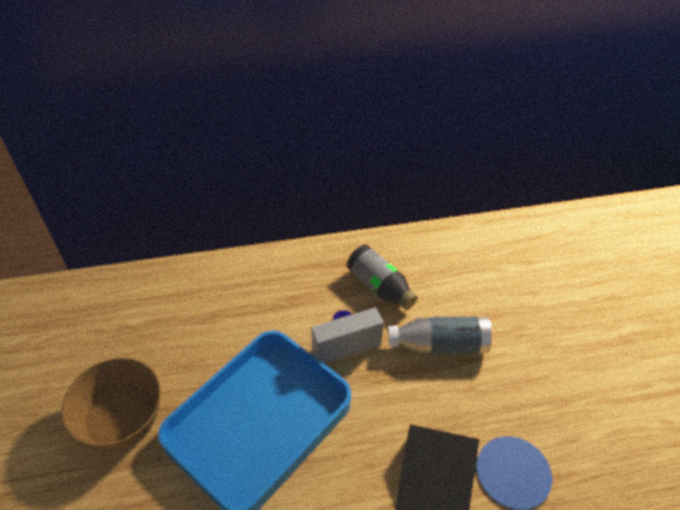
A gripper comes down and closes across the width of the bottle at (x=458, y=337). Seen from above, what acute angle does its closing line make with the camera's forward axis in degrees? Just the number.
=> 2
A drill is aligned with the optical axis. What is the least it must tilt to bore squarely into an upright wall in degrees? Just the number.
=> 49
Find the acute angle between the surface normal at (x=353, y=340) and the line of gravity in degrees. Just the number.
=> 89
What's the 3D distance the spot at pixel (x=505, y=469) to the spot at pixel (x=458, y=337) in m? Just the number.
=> 0.189
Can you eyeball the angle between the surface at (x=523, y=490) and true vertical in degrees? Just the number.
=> 90
